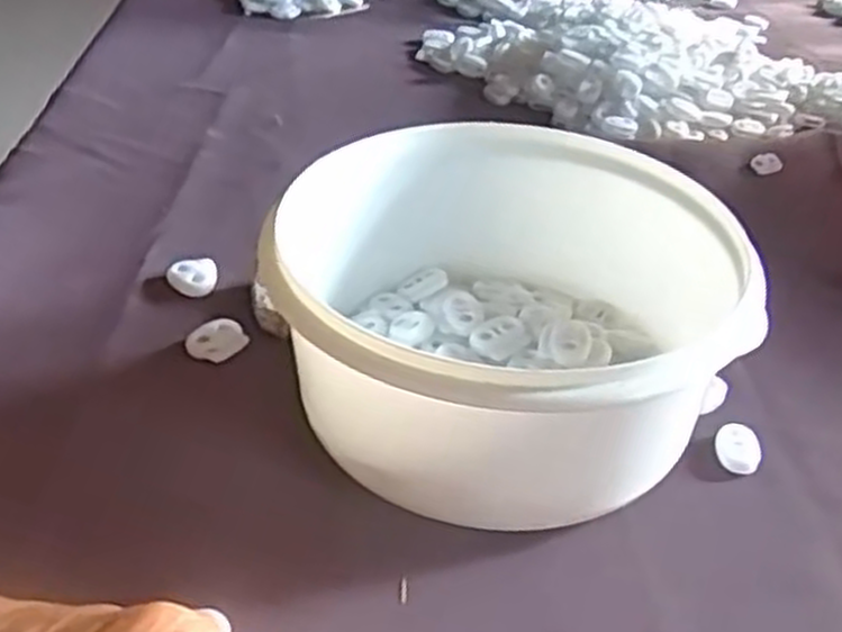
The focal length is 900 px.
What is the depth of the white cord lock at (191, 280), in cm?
38.8
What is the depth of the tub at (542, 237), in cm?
32.3
